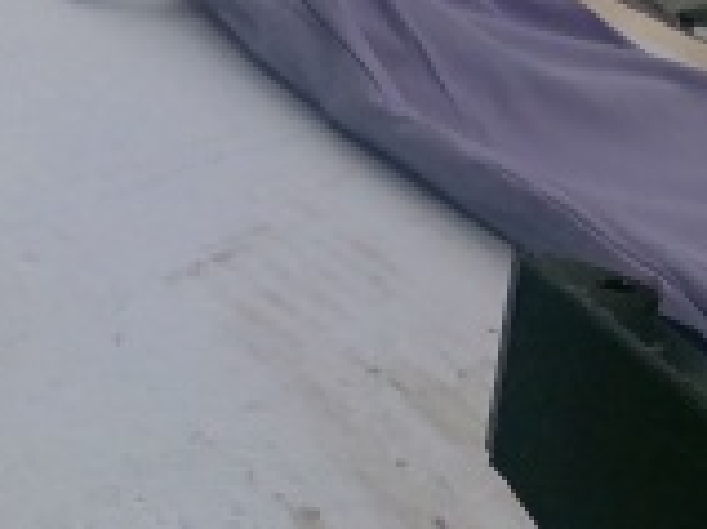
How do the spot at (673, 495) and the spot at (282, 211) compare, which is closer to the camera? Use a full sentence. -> Between the spot at (673, 495) and the spot at (282, 211), the one that comes first in depth is the spot at (673, 495).
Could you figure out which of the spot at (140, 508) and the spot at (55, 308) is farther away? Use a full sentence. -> Checking the spot at (140, 508) against the spot at (55, 308), the farther from the camera turns out to be the spot at (55, 308).
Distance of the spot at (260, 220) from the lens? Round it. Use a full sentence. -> The distance from the camera to the spot at (260, 220) is 30 cm.
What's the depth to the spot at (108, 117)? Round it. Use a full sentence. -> The spot at (108, 117) lies at roughly 32 cm from the camera.
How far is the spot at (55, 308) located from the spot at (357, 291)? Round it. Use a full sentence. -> As the crow flies, the spot at (55, 308) to the spot at (357, 291) is 9 cm.
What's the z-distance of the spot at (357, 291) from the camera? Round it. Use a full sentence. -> The estimated depth of the spot at (357, 291) from the camera is 29 cm.
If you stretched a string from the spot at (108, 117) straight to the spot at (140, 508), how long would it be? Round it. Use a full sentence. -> The segment joining the spot at (108, 117) and the spot at (140, 508) has a length of 16 cm.
